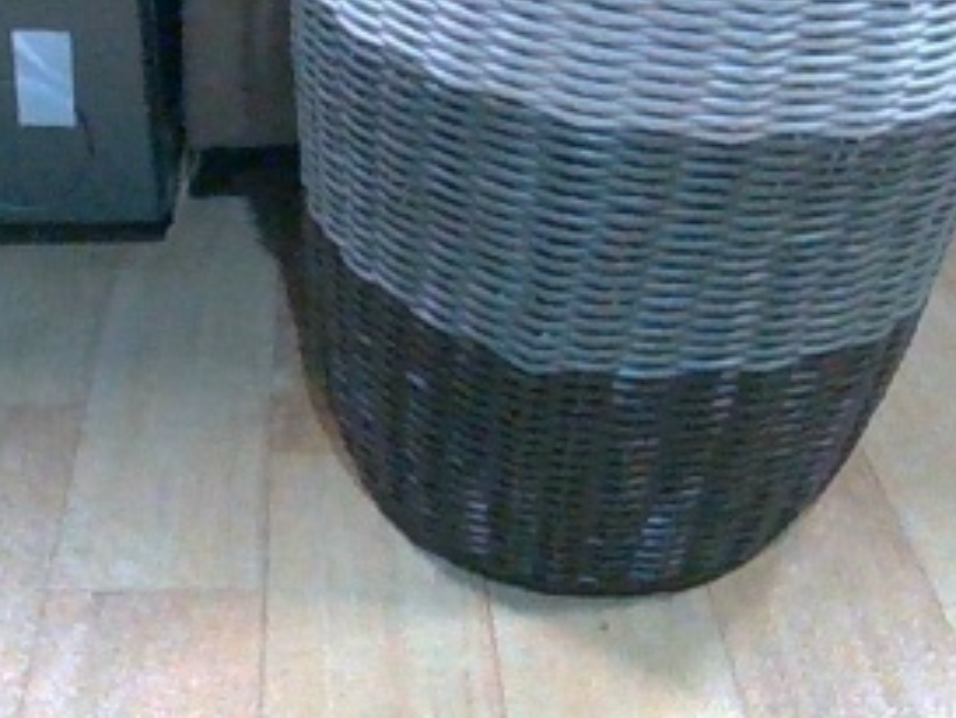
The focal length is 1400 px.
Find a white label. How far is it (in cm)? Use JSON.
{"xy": [36, 47], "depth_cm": 96.9}
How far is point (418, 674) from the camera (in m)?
0.730
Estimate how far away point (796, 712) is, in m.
0.707
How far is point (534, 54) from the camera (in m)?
0.608
